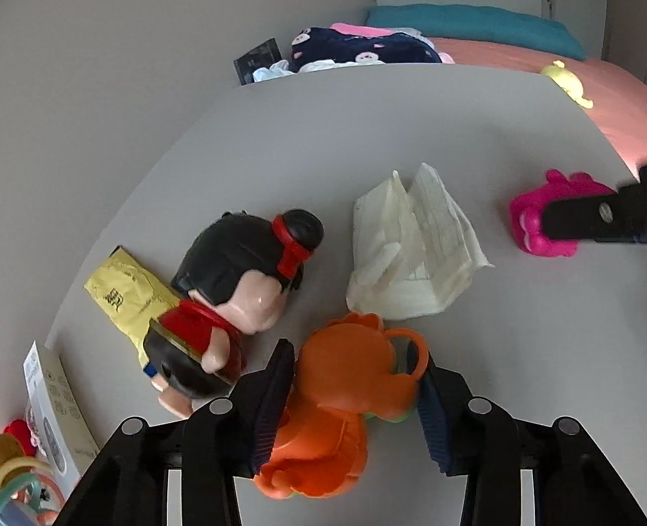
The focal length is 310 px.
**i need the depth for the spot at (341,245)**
17.6 cm

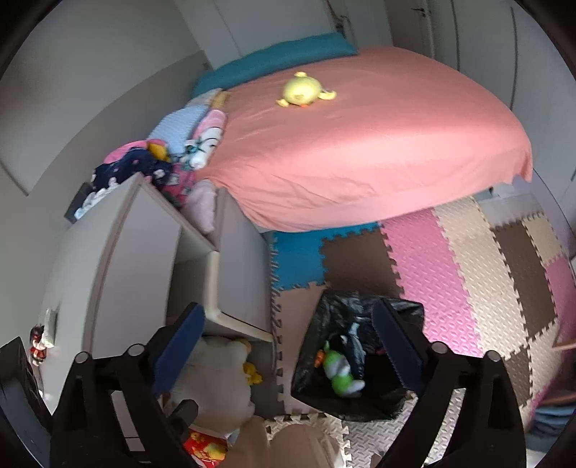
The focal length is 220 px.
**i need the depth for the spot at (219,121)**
92.8 cm

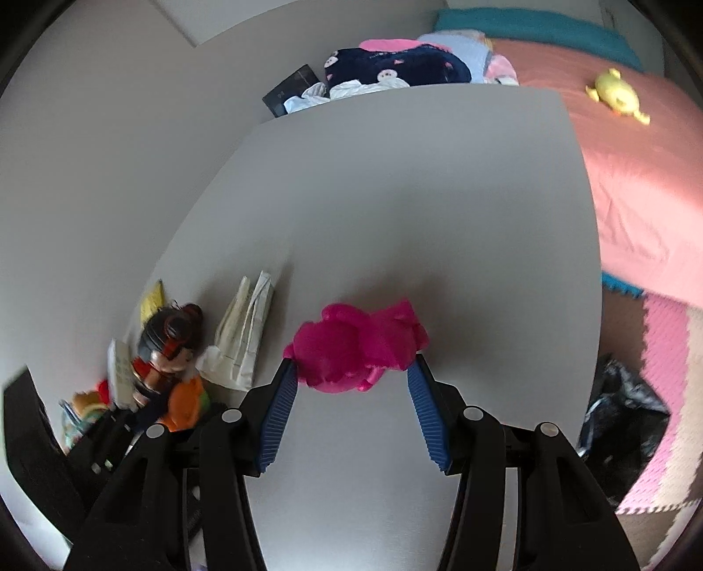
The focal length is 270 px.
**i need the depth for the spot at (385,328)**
11.2 cm

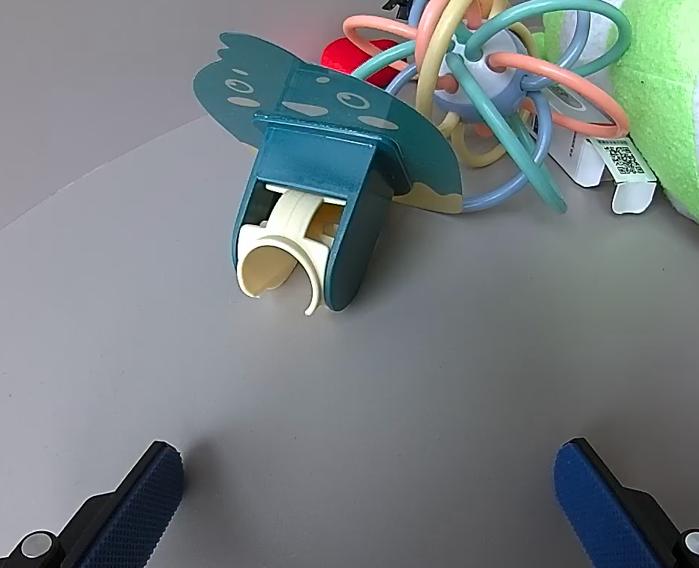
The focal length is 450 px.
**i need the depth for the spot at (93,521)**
7.4 cm

